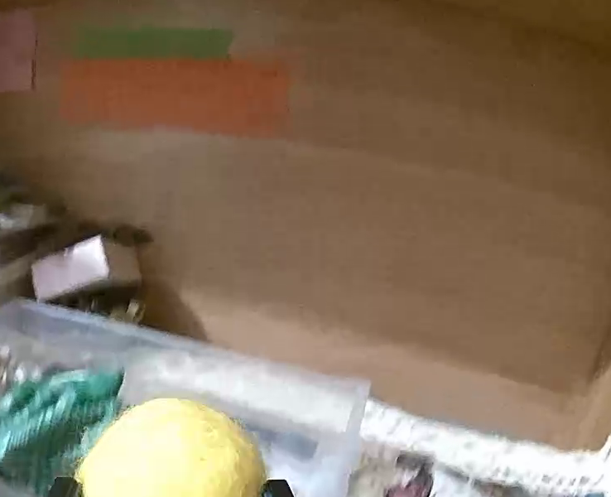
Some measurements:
* **sensor-to-point at (319,282) distance:** 44.2 cm
* **the yellow felt ball z-depth:** 9.4 cm
* **range to the point at (219,225):** 44.3 cm
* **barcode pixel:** Barcode not visible
